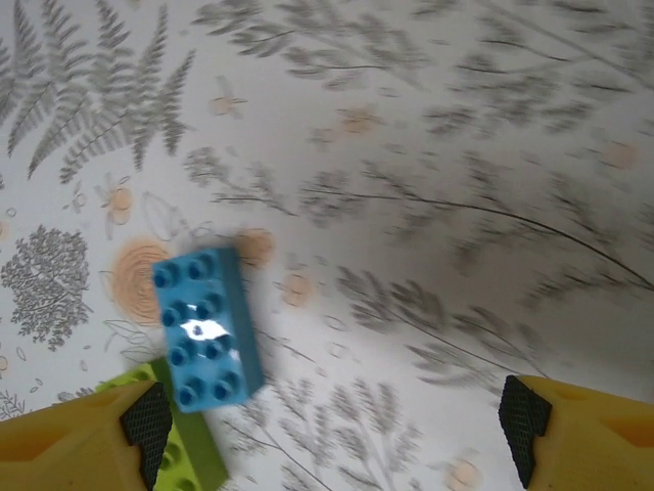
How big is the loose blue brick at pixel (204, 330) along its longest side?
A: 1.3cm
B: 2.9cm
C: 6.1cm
C
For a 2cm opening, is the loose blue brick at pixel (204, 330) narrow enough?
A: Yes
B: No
B
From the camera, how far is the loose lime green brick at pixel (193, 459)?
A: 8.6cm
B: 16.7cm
B
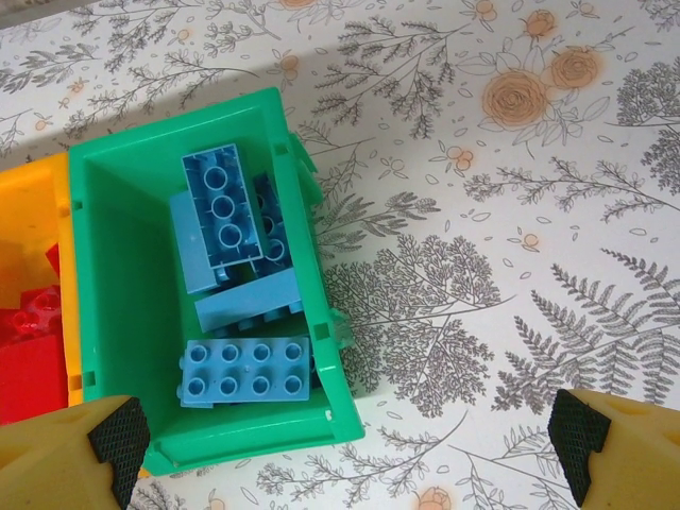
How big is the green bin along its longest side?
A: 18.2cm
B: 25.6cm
A
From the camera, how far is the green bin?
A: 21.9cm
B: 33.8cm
A
